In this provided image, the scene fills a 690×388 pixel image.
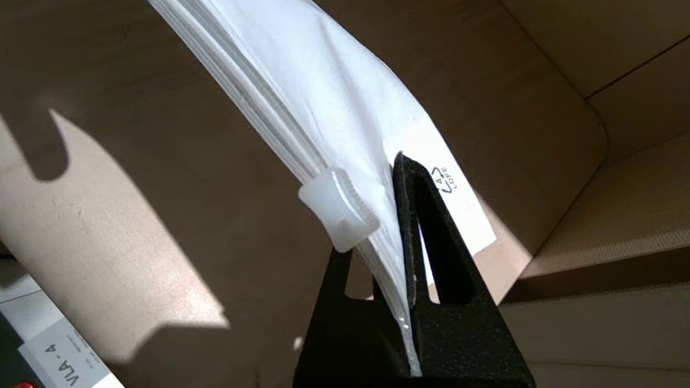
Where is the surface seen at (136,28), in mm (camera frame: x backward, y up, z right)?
(-237, 90, -114)

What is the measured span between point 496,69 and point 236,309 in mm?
248

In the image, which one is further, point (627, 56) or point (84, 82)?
point (627, 56)

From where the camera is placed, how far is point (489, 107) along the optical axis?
0.308 m

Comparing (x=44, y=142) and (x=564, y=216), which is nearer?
(x=44, y=142)

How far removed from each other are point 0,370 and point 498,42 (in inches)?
28.00

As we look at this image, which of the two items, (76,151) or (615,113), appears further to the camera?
(615,113)

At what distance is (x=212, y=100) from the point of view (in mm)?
239

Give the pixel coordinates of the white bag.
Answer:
(297, 72)

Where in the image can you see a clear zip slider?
(339, 208)

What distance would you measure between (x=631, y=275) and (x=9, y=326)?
2.402 ft

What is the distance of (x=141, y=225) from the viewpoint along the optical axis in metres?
0.209

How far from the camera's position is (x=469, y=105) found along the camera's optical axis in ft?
0.991

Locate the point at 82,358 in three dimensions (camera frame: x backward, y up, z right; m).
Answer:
(-0.632, -0.233, -0.373)

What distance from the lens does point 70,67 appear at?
0.220m

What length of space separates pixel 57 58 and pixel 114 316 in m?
0.131

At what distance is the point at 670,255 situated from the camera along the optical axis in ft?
0.618

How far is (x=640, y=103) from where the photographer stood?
0.314 m

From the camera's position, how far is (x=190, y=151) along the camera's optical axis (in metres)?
0.227
